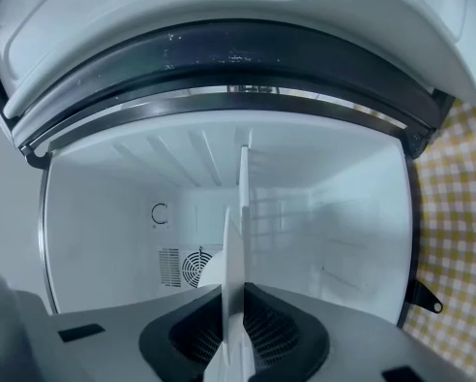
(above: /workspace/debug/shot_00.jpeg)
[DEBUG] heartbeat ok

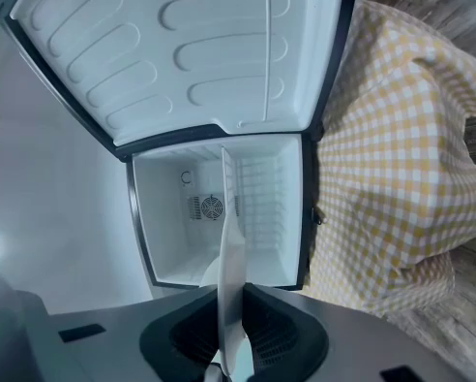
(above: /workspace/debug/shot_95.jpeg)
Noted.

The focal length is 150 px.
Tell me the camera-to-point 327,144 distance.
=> It's 26.1 cm away.
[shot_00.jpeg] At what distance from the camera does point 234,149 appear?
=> 14.6 cm, roughly.
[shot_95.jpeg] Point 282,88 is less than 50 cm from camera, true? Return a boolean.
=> True
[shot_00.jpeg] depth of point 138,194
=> That's 26.3 cm.
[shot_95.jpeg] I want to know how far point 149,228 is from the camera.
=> Approximately 36.1 cm.
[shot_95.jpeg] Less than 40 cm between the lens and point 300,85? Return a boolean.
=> True
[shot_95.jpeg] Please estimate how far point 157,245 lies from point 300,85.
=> My estimate is 49.1 cm.
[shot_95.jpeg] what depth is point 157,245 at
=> Somewhere near 37.8 cm.
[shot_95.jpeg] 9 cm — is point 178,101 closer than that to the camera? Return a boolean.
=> False
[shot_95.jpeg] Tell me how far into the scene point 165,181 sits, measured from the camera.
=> Maybe 45.1 cm.
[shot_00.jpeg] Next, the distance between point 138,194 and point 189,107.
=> ~23.8 cm
